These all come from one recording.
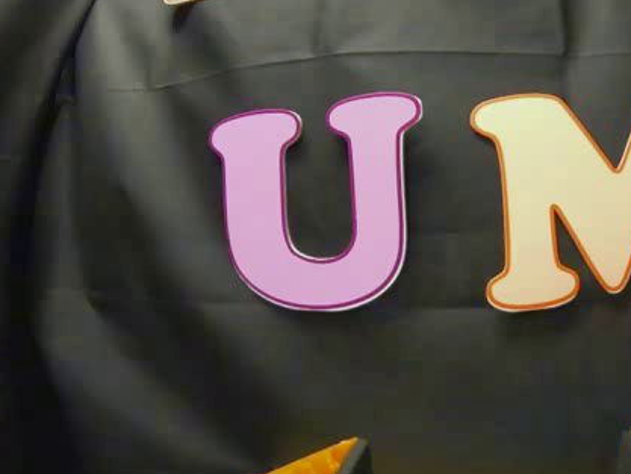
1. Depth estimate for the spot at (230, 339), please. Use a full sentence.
The spot at (230, 339) is at a depth of 673 mm.
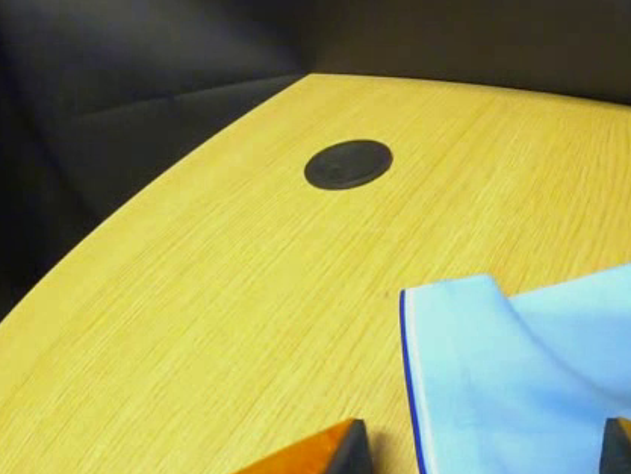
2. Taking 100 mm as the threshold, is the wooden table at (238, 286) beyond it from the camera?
Yes.
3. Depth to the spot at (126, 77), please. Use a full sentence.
The range from the camera to the spot at (126, 77) is 439 mm.
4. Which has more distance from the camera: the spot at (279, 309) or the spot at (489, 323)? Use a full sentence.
For the spot at (489, 323) versus the spot at (279, 309), the deeper object is the spot at (279, 309).
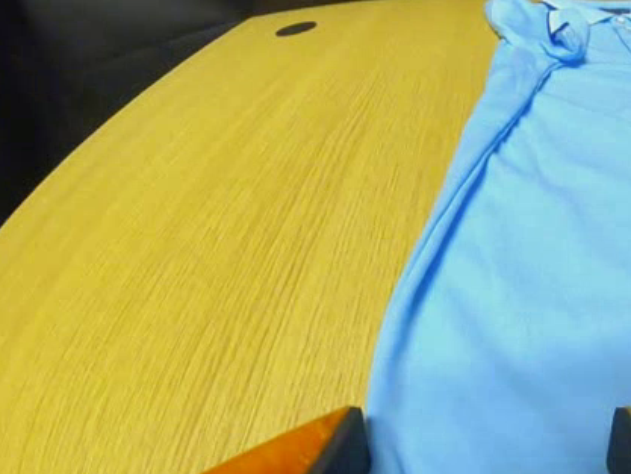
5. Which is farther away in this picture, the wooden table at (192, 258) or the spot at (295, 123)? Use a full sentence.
Comparing the spot at (295, 123) and the wooden table at (192, 258), the more distant object is the spot at (295, 123).
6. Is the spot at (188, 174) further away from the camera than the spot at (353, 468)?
Yes.
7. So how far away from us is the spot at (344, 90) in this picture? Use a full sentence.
The z-distance from the camera to the spot at (344, 90) is 371 mm.
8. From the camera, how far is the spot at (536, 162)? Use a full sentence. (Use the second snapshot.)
The spot at (536, 162) sits 225 mm from the camera.
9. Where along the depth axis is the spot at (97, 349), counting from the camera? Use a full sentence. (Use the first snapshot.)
From where the picture was taken, the spot at (97, 349) is about 754 mm away.
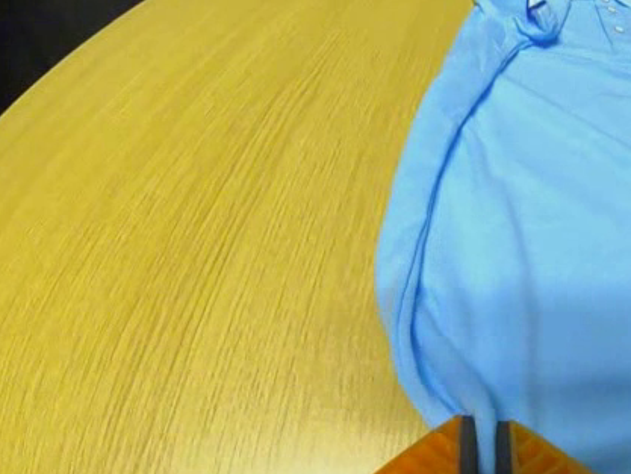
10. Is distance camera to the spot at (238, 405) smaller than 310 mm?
Yes.
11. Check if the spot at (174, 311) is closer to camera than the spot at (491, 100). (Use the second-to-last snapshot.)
Yes.
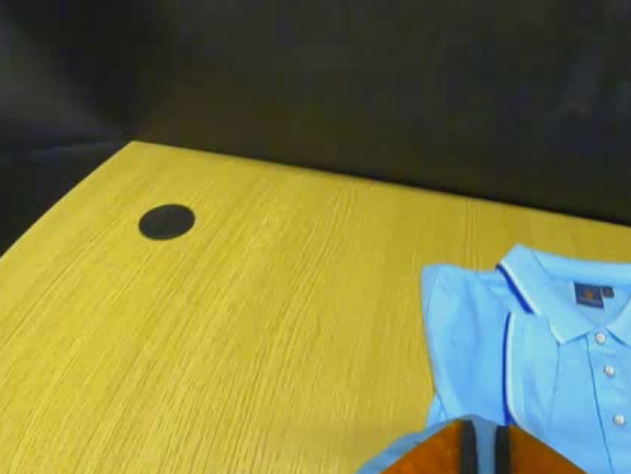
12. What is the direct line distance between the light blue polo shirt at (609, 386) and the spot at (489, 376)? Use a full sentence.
The real-world distance between the light blue polo shirt at (609, 386) and the spot at (489, 376) is approximately 88 mm.
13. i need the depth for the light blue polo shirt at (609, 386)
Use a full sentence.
The photo places the light blue polo shirt at (609, 386) at a depth of 269 mm.
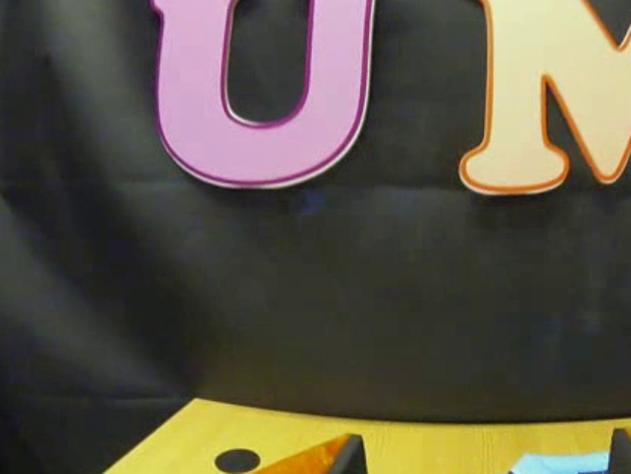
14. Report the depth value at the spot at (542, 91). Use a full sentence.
The spot at (542, 91) lies at roughly 425 mm from the camera.
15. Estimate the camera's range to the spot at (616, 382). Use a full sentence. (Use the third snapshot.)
In camera coordinates, the spot at (616, 382) has a depth of 136 mm.
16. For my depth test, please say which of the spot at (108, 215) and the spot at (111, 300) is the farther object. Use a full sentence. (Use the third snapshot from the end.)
As for the spot at (108, 215) and the spot at (111, 300), the farther away is the spot at (108, 215).
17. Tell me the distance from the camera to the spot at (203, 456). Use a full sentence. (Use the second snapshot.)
From the look of it, the spot at (203, 456) is 154 mm from the camera.
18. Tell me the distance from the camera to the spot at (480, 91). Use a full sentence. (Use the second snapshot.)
The distance between the camera and the spot at (480, 91) comes out to 300 mm.
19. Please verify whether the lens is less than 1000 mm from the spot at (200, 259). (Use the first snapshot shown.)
Yes.
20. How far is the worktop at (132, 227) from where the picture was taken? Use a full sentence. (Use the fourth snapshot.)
From the look of it, the worktop at (132, 227) is 254 mm from the camera.
